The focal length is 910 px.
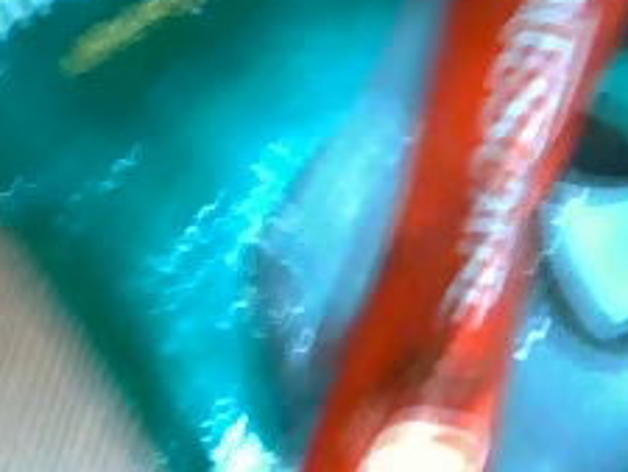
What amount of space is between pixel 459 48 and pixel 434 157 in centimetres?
1.7

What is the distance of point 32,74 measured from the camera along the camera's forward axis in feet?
0.49

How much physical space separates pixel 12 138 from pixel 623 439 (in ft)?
0.37

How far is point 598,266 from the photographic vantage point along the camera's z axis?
0.15m

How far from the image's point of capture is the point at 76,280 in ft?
0.51

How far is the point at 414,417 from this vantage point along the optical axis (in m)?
0.15

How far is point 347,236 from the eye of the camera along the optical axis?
150 millimetres

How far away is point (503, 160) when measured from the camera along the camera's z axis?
0.14 m

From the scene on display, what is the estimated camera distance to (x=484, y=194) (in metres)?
0.14

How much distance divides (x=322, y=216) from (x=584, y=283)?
4.3cm

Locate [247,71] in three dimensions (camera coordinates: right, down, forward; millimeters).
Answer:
(-11, -27, 146)

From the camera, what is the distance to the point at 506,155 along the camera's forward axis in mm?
142

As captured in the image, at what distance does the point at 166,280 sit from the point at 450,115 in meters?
0.05

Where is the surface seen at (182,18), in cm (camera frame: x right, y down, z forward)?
(-2.2, -3.6, 14.5)

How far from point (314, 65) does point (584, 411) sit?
7.1 centimetres

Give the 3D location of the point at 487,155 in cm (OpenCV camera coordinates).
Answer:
(2.6, -1.3, 14.2)

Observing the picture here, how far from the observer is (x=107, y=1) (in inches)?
5.70

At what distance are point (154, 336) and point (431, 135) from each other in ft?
0.19
